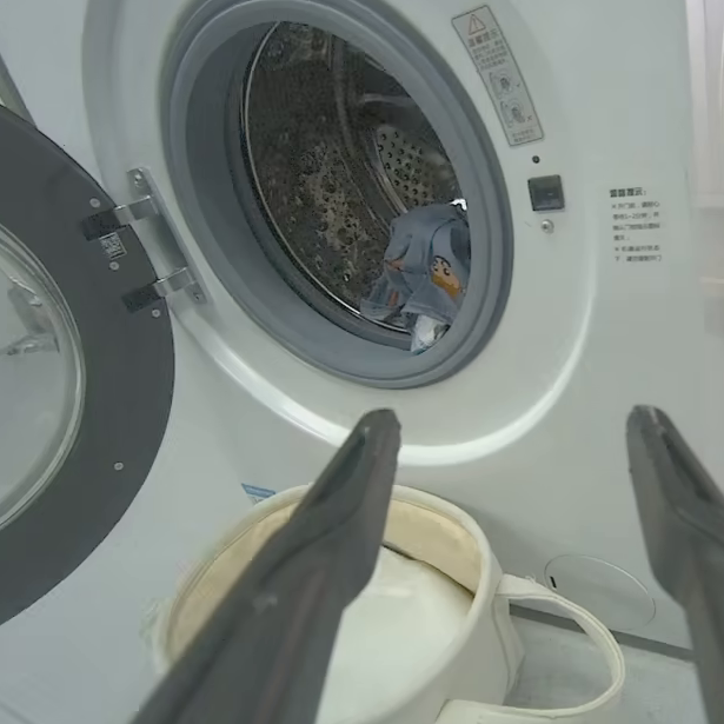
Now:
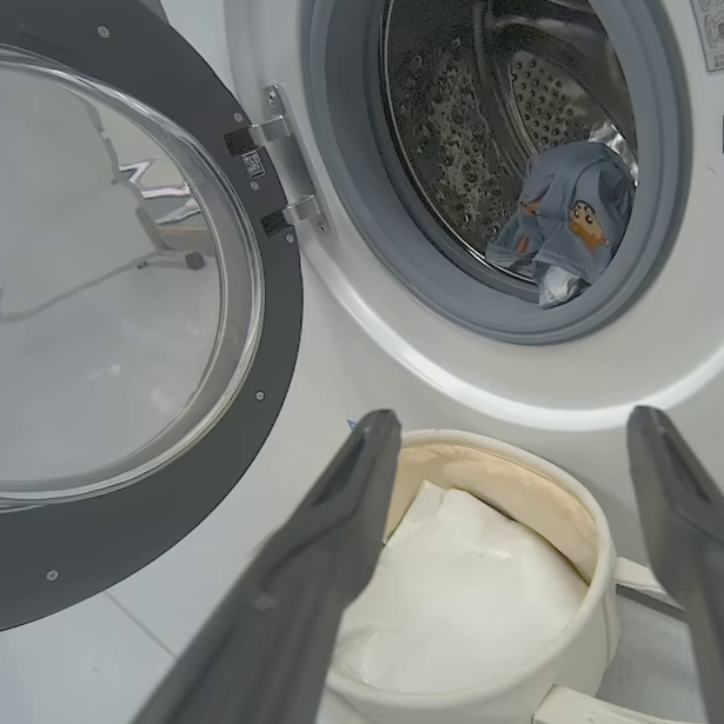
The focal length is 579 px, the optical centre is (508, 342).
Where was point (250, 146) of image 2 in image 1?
[112, 228]
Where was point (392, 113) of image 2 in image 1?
[259, 187]
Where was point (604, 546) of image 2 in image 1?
[486, 566]
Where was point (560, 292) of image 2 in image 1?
[428, 338]
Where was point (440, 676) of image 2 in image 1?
[342, 719]
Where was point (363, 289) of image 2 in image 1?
[242, 352]
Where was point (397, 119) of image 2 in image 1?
[264, 192]
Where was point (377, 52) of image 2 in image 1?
[239, 133]
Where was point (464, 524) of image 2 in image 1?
hidden
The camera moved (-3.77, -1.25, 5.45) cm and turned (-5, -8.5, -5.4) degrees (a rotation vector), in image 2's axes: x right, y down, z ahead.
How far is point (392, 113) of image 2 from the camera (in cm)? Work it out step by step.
In image 1: (259, 187)
Lens distortion: small
With the camera's turn undone = (259, 187) rotated by (5, 8.5, 5.4) degrees = (367, 122)
Disparity in x = 367 - 392 = -25 px
Pixels from centre = 367 - 508 = -141 px
Depth = (focal length × move right - pixels from centre × move ahead) / disparity = (579 × (-3.77) - (-141) × 5.45) / (-25) = (-2182.83 - (-768.45)) / (-25) = -1414.38 / (-25) = 56.6 cm
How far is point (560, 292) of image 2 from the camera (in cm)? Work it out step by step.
In image 1: (428, 338)
Lens distortion: small
With the camera's turn undone = (428, 338) rotated by (5, 8.5, 5.4) degrees = (517, 284)
Disparity in x = 517 - 560 = -43 px
Pixels from centre = 517 - 508 = 9 px
Depth = (focal length × move right - pixels from centre × move ahead) / disparity = (579 × (-3.77) - 9 × 5.45) / (-43) = (-2182.83 - 49.05) / (-43) = -2231.88 / (-43) = 51.9 cm
